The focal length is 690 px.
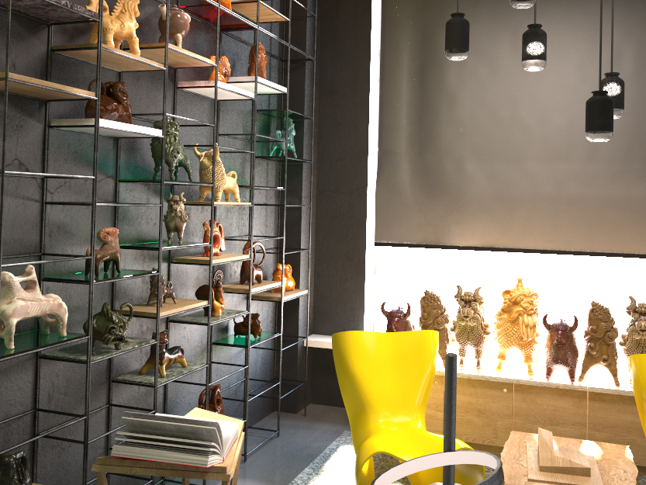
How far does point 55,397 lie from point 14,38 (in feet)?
5.21

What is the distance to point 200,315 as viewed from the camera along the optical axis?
4.18 m

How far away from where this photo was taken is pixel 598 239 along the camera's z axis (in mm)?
4858

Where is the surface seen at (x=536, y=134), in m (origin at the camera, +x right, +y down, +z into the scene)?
(1.57, -0.79, 4.97)

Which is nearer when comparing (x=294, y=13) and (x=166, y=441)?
(x=166, y=441)

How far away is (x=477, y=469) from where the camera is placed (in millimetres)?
3606

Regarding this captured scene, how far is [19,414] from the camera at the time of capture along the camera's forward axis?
300 cm

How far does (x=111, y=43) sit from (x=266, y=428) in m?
3.05

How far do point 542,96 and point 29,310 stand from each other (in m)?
3.78

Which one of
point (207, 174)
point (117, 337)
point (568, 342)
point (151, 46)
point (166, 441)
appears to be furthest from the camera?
point (568, 342)

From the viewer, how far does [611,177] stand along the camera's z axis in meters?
4.80

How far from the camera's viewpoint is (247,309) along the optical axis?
494cm

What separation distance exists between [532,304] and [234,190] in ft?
6.61

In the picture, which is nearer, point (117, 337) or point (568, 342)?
point (117, 337)

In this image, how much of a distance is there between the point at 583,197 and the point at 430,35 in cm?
169

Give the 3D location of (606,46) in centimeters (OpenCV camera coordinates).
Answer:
(204, -140, 476)

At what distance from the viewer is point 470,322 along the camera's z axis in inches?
179

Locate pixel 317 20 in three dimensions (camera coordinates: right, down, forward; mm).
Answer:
(-46, -1799, 5448)

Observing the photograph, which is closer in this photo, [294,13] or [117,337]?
[117,337]

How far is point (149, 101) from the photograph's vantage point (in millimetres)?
3712

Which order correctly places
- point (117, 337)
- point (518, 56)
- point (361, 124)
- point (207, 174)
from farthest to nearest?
point (361, 124) → point (518, 56) → point (207, 174) → point (117, 337)

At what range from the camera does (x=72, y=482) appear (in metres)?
3.35

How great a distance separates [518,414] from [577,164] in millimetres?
1808
